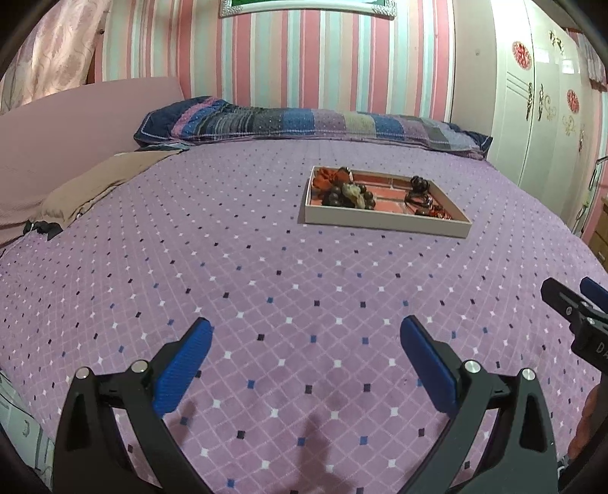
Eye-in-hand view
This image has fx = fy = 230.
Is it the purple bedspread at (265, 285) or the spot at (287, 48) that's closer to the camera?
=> The purple bedspread at (265, 285) is nearer.
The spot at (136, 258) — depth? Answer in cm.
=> Somewhere near 31.0 centimetres.
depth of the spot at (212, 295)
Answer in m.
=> Roughly 0.261 metres from the viewpoint.
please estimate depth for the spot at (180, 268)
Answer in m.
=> About 0.297 metres from the camera.
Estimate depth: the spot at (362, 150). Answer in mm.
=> It's roughly 933 millimetres from the lens.
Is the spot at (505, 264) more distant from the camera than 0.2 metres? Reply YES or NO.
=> YES
